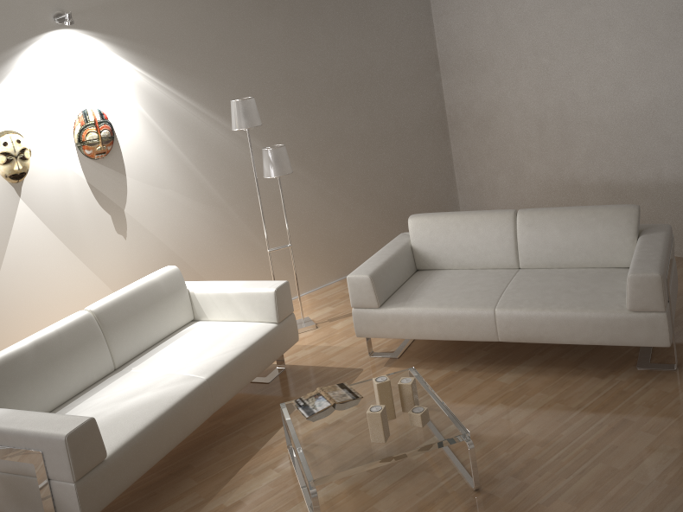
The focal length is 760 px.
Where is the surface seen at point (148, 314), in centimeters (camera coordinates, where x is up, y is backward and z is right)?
(-32, -451, -111)

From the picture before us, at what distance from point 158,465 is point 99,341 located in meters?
0.71

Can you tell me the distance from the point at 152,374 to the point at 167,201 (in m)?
1.60

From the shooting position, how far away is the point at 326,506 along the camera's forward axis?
347 cm

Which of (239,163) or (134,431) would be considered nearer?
(134,431)

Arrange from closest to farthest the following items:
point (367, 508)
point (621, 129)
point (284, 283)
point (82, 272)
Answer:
1. point (367, 508)
2. point (284, 283)
3. point (82, 272)
4. point (621, 129)

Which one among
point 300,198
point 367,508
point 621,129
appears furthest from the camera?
point 300,198

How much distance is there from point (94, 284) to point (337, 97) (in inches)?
94.2

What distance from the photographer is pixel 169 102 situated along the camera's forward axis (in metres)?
5.26

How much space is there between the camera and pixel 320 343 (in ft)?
17.0

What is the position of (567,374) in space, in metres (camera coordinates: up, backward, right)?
(-0.63, -4.19, 1.22)

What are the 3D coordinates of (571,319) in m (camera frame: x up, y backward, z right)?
(-0.33, -4.03, 1.21)

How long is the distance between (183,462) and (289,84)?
2993 millimetres

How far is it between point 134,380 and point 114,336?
0.34 m

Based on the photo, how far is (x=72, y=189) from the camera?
4.95 m

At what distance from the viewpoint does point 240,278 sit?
5820mm

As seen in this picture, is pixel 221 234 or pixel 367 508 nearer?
pixel 367 508

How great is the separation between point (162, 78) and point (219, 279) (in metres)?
1.53

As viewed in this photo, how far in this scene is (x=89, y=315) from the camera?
165 inches

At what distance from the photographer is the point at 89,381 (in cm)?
410

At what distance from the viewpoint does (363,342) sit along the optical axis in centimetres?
508

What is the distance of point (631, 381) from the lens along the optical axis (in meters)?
3.99

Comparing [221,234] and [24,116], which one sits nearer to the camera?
[24,116]
